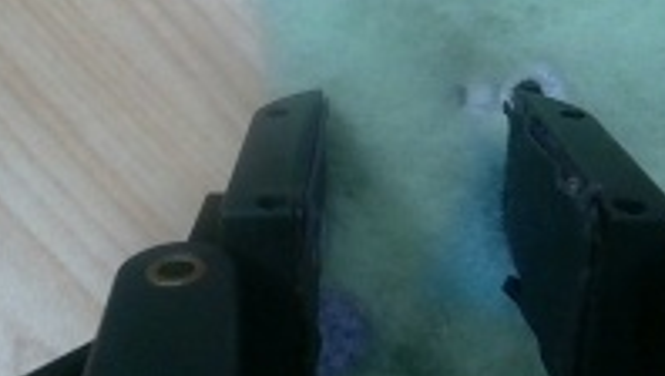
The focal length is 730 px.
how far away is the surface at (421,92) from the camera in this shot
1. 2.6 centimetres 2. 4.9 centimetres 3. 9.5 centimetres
3. 9.5 centimetres
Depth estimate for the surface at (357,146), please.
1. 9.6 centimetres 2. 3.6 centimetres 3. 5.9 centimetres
1. 9.6 centimetres
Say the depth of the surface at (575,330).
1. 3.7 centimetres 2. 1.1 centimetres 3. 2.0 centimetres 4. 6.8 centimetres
4. 6.8 centimetres
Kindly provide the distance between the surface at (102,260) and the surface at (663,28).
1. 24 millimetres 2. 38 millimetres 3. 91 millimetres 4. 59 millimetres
3. 91 millimetres
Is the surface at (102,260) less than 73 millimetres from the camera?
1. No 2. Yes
1. No
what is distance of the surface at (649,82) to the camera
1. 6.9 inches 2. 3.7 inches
2. 3.7 inches
